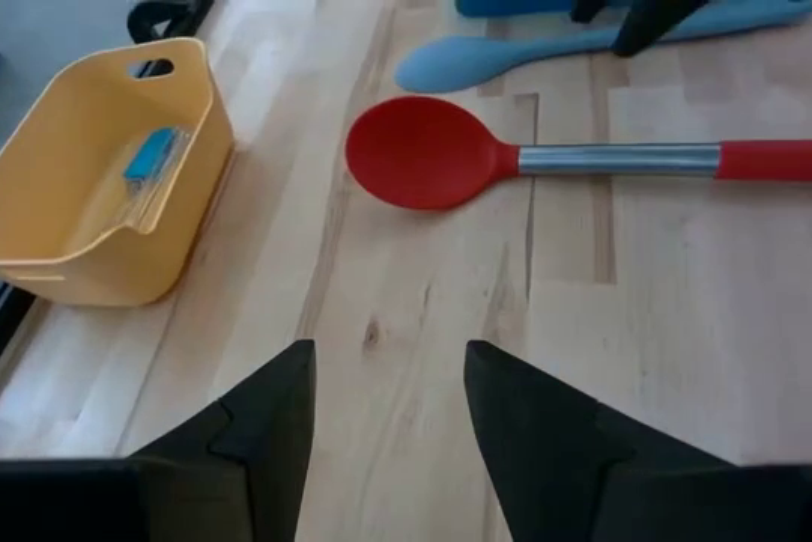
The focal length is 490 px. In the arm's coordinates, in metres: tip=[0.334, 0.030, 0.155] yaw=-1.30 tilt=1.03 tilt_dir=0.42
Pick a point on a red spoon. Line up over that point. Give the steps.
Red spoon: pixel (427, 157)
Where the gripper would land: (448, 511)
Offset right in the picture ≈ 0.015 m (as if seen from straight overhead; perspective puts the point's pixel left of the landing spot)
Offset up in the picture ≈ 0.197 m
Picture right, in the arm's axes = (cos(yaw), sin(yaw)) = (cos(-1.30), sin(-1.30)) = (0.267, -0.964)
Picture up, in the arm's axes = (-sin(yaw), cos(yaw)) = (0.964, 0.267)
Move = offset right * picture right + offset up * picture up = 0.015 * (0.267, -0.964) + 0.197 * (0.964, 0.267) = (0.194, 0.038) m
Goal = tip + move = (0.334, 0.030) + (0.194, 0.038) = (0.528, 0.068) m
Distance to move = sqrt(0.194^2 + 0.038^2) = 0.198 m
Lined up to begin with (within 0.02 m)? 0.198 >= 0.02, so no
